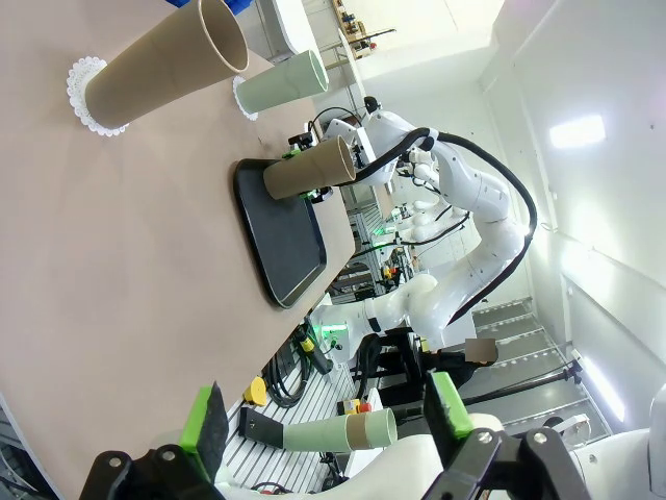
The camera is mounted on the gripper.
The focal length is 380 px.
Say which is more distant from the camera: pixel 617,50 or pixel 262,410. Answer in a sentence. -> Pixel 617,50 is deeper.
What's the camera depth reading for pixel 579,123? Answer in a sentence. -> It's about 10.2 ft away.
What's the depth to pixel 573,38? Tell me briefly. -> Roughly 8.8 ft.
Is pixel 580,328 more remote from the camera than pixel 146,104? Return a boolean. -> true
